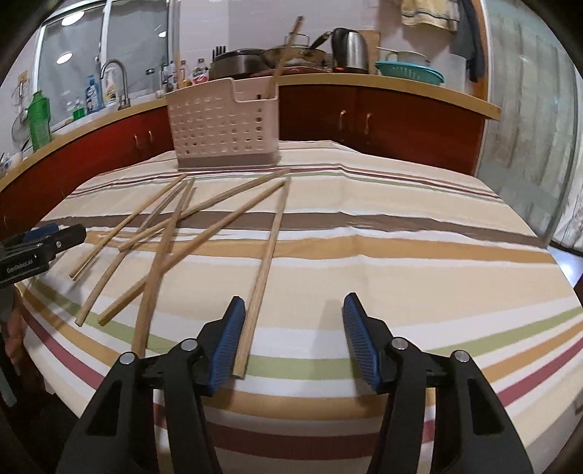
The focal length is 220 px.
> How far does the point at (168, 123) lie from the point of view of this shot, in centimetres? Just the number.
75.7
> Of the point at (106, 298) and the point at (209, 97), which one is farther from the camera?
point at (209, 97)
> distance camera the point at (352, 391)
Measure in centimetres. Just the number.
8.9
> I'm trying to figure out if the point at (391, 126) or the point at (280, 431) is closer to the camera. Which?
point at (280, 431)
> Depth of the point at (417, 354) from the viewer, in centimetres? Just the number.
6.8
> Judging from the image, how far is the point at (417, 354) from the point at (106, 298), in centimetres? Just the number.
20.6
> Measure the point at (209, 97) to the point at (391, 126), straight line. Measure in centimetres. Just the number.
50.1
